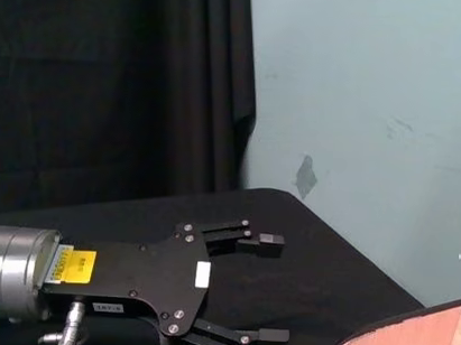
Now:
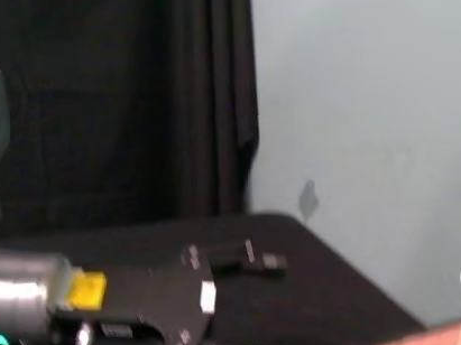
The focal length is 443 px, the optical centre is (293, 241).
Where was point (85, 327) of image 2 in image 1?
[75, 304]
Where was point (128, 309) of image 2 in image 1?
[119, 286]
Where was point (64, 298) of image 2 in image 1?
[52, 274]
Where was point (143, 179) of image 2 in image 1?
[136, 153]
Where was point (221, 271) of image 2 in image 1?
[216, 249]
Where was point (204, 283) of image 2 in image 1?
[200, 263]
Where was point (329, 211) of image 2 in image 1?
[326, 187]
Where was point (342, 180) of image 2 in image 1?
[341, 157]
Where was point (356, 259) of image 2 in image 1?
[353, 237]
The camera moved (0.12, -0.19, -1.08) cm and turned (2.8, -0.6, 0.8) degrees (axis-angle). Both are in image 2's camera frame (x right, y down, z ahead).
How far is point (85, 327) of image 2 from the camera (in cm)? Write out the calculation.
Match in image 1: (75, 304)
Lens distortion: small
With the camera's turn undone = (75, 304) rotated by (-2.8, 0.6, -0.8) degrees = (80, 329)
Parallax in x = 80 − 85 = -5 px, too small to triangulate
Depth by eye ≈ 27.2 cm
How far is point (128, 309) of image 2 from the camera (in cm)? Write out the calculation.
Match in image 1: (119, 286)
Lens distortion: small
With the camera's turn undone = (119, 286) rotated by (-2.8, 0.6, -0.8) degrees = (124, 310)
Parallax in x = 124 − 128 = -4 px, too small to triangulate
Depth by eye ≈ 27.8 cm
